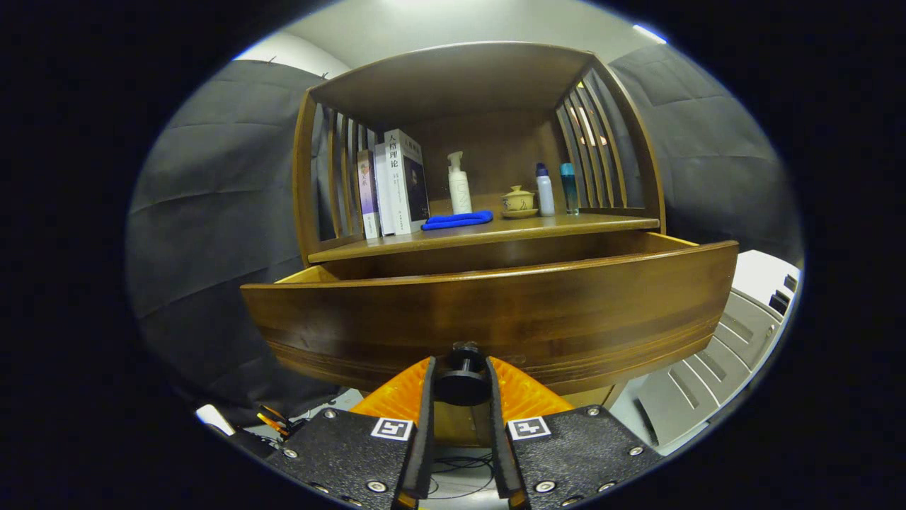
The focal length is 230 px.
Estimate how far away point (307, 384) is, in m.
0.818
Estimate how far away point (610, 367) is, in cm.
14.7
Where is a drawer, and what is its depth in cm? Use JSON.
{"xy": [589, 317], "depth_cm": 13.8}
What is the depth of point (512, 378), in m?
0.111
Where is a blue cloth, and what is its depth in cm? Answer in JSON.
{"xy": [439, 222], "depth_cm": 46.7}
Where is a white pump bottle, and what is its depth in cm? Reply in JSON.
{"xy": [461, 199], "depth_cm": 49.4}
